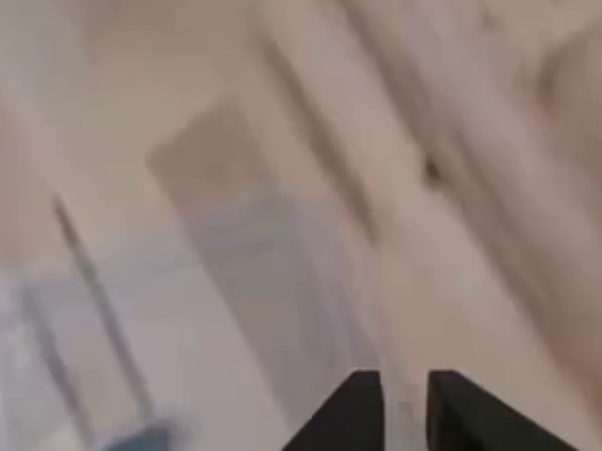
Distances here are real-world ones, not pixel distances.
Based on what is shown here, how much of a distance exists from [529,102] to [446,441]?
0.569 ft

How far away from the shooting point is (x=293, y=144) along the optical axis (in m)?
0.268

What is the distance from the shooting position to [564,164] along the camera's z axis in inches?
9.16

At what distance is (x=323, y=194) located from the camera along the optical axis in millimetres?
262

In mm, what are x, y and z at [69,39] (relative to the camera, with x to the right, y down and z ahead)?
(-96, -77, 307)

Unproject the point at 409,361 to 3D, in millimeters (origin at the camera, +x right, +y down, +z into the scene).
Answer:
(39, 49, 245)

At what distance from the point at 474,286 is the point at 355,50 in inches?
3.80

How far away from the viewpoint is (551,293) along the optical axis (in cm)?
23.0

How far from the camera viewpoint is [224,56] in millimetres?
280

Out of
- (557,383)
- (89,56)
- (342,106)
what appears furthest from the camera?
(89,56)

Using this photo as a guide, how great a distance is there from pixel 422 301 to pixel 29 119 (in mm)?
186

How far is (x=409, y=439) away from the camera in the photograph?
9.56 inches

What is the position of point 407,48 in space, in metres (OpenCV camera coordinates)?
(0.039, -0.063, 0.255)

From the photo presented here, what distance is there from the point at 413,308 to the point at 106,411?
5.32 inches

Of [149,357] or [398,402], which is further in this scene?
[149,357]

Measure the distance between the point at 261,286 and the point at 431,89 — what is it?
0.096m

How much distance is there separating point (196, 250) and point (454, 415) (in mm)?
201

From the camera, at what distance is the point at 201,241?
278 mm

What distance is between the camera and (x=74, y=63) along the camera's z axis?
12.01 inches

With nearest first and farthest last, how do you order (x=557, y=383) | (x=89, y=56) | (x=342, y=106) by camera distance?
(x=557, y=383)
(x=342, y=106)
(x=89, y=56)

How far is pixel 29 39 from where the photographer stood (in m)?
0.314

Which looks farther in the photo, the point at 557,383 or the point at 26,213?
the point at 26,213
